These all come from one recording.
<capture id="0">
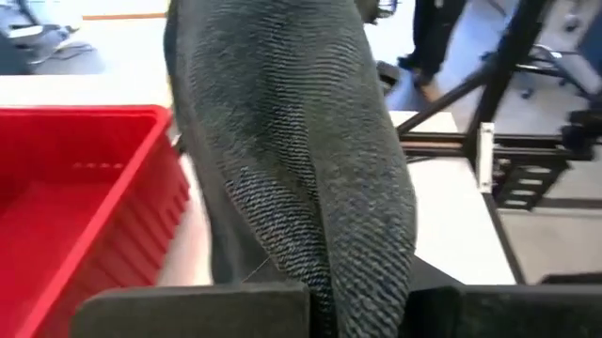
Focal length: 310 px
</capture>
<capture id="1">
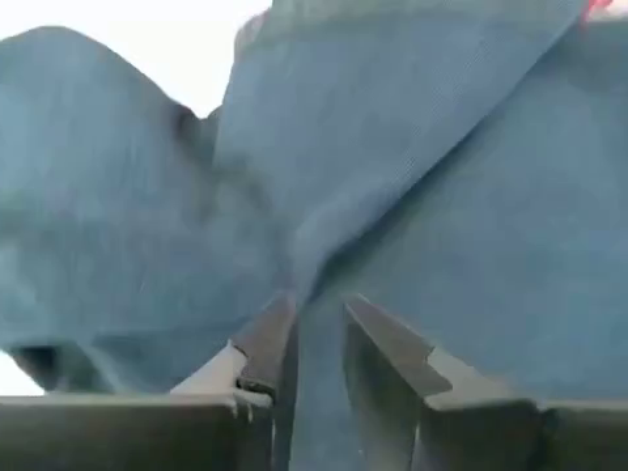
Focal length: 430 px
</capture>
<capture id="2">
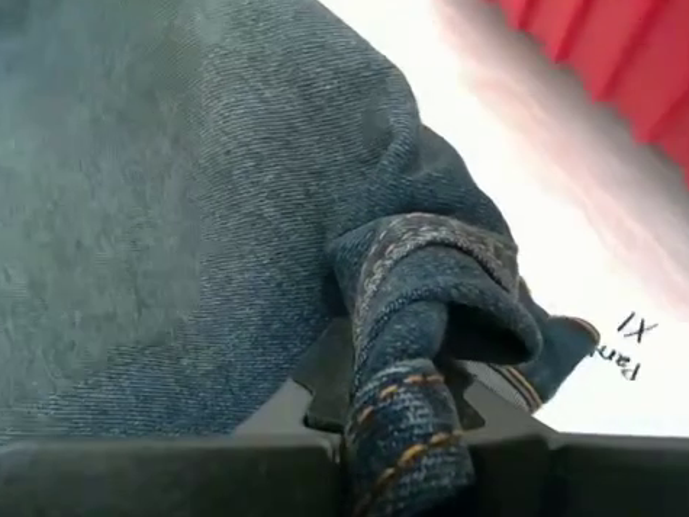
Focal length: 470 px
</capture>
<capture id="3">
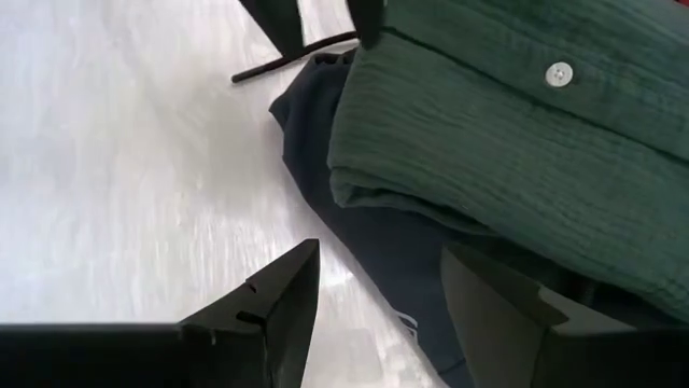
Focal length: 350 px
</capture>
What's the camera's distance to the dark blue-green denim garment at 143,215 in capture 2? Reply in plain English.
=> The camera is 160 mm from the dark blue-green denim garment at 143,215 in capture 2.
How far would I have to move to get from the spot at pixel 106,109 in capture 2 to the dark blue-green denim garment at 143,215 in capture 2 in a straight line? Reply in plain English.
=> Approximately 55 mm.
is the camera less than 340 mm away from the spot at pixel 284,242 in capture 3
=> Yep
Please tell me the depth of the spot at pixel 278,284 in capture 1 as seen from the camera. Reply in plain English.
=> It's roughly 154 mm from the lens.
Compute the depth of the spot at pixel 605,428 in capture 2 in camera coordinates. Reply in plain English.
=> The spot at pixel 605,428 in capture 2 sits about 191 mm away.
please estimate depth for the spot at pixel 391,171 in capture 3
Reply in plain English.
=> About 145 mm.
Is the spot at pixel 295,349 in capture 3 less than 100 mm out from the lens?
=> Yep
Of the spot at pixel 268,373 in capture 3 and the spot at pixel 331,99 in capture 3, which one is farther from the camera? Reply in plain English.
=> The spot at pixel 331,99 in capture 3 is further away.
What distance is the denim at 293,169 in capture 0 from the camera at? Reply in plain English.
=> About 74 mm.
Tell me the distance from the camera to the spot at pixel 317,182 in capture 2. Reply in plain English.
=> Roughly 142 mm.
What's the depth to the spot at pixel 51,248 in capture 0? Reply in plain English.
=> The depth is 510 mm.
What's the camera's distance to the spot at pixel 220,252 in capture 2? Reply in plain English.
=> Estimated at 145 mm.
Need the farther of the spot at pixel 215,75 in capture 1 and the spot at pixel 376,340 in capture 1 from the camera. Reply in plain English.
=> The spot at pixel 215,75 in capture 1 is further.
